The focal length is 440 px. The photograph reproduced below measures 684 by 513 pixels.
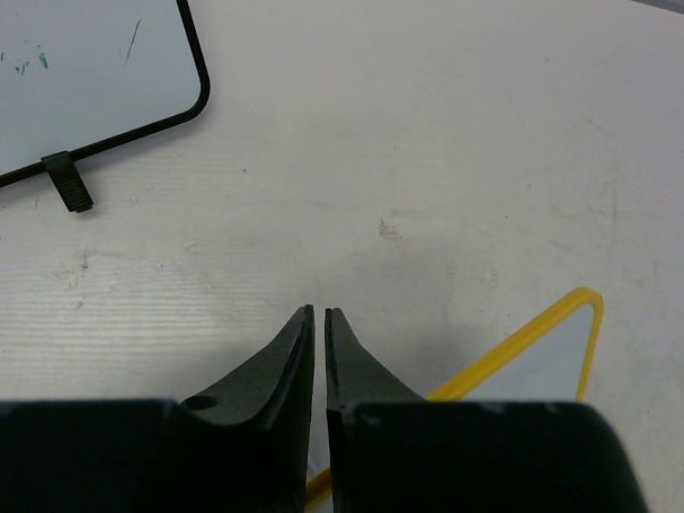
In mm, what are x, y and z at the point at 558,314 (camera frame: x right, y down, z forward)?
(172, 46, 350)

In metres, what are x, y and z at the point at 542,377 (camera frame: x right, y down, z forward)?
(0.152, 0.091, 0.334)

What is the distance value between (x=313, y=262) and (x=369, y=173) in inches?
3.12

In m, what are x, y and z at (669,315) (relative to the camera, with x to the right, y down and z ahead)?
(0.294, 0.053, 0.395)

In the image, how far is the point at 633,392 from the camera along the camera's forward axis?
36.2 cm

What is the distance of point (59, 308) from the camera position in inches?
9.39

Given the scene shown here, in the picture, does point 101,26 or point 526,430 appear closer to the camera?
point 526,430

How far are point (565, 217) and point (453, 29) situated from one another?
18.4 cm

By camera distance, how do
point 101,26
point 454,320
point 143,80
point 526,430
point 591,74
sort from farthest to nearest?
point 591,74 > point 454,320 > point 143,80 > point 101,26 > point 526,430

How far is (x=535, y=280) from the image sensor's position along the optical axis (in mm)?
352

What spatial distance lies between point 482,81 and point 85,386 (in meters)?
0.366

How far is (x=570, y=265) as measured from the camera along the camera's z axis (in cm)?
36.8

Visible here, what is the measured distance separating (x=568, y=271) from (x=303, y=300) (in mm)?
227

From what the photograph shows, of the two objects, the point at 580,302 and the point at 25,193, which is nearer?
the point at 25,193

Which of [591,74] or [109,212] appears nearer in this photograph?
[109,212]

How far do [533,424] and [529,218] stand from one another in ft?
1.186

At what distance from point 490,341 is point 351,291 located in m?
0.115

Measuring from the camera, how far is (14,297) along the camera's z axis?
233 mm

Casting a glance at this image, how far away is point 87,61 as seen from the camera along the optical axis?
22.2cm

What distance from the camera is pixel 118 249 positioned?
0.836 ft

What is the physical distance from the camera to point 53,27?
0.684ft

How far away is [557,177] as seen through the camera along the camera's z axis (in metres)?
0.383

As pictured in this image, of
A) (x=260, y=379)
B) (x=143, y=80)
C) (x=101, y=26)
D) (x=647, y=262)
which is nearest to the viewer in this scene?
(x=260, y=379)
